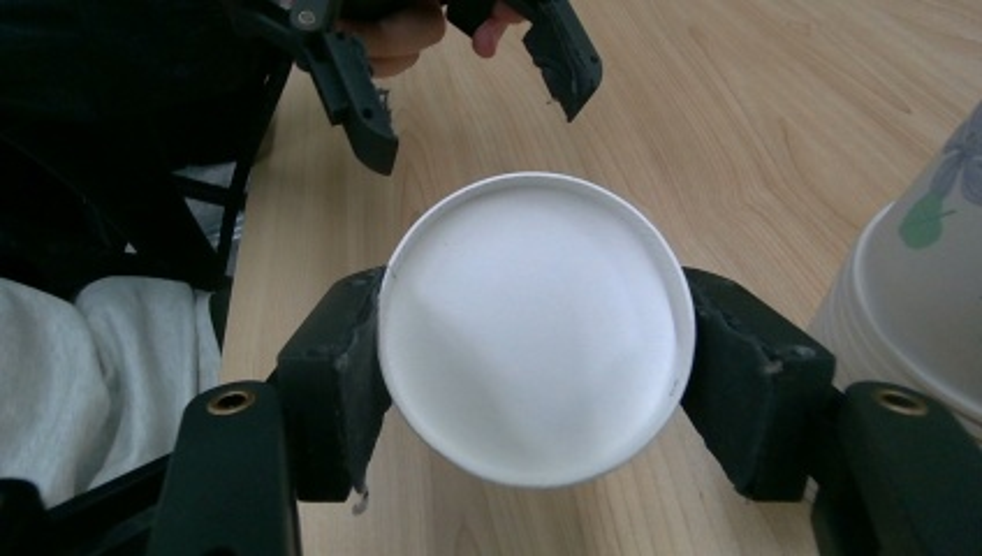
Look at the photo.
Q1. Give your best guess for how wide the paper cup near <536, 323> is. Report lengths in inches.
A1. 2.1

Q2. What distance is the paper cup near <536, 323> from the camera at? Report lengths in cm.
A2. 8.7

